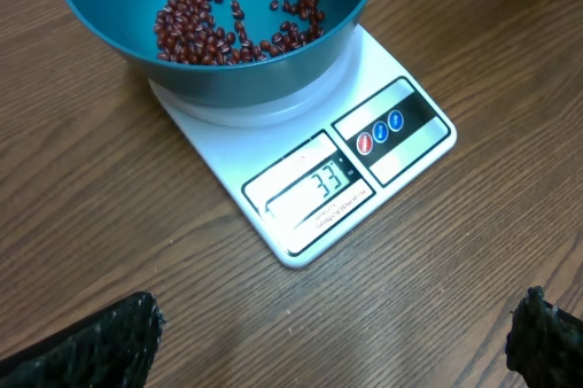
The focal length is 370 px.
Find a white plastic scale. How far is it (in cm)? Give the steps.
Location: (347, 139)
Opposite edges: (220, 181), (388, 52)
Size in the image = sqrt((388 - 220)^2 + (181 - 52)^2) = 212 px
Physical size ≈ 15.0 cm
Distance from the camera = focal length * physical size / size in the image = 370 * 15.0 / 212 = 26.2 cm
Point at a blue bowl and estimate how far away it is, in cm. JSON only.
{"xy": [115, 1], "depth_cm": 21.4}
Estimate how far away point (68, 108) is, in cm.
26.6
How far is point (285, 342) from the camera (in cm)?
22.1
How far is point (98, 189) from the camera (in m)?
0.246
